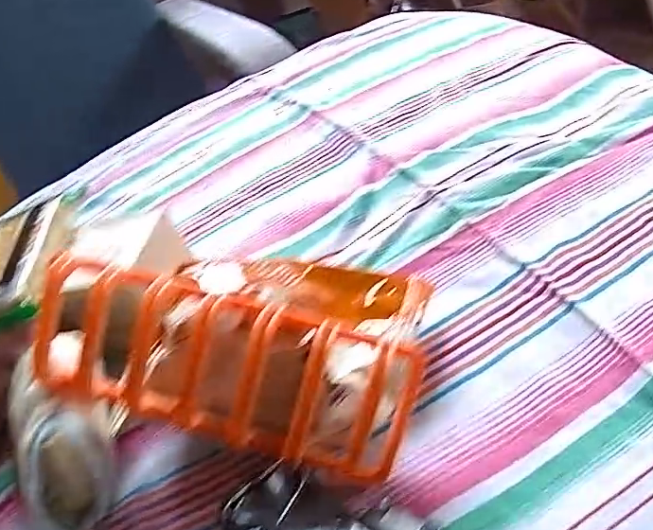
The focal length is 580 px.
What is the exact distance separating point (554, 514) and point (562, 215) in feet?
0.488

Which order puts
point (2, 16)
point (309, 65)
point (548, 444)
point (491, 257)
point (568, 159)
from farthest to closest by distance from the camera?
point (2, 16), point (309, 65), point (568, 159), point (491, 257), point (548, 444)

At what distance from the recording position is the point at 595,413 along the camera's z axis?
0.184 meters

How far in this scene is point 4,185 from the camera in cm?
90.8

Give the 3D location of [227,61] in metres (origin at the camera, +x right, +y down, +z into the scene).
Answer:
(-0.101, -0.235, 0.632)

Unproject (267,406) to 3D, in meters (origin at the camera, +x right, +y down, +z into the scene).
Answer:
(-0.018, 0.044, 0.177)

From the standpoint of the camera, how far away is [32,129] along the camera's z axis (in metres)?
0.895

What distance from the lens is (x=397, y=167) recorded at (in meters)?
0.326

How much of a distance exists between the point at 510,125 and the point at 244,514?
10.49 inches

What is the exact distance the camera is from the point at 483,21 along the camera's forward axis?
46.7 centimetres

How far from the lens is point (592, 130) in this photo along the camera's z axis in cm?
31.1

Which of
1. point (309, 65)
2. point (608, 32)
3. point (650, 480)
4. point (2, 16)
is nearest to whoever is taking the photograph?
point (650, 480)

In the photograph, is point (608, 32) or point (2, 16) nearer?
point (2, 16)

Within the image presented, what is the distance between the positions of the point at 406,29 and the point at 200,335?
0.399 meters

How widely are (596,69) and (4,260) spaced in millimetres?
388

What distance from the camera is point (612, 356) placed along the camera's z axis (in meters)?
0.198

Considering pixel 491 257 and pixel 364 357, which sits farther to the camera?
pixel 491 257

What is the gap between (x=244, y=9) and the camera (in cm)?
121.1

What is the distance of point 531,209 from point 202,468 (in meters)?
0.192

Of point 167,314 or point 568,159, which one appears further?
point 568,159

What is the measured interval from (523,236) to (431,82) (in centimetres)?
17.9

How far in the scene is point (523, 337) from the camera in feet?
0.715

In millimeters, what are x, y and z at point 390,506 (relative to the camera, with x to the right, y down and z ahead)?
(21, 72, 166)
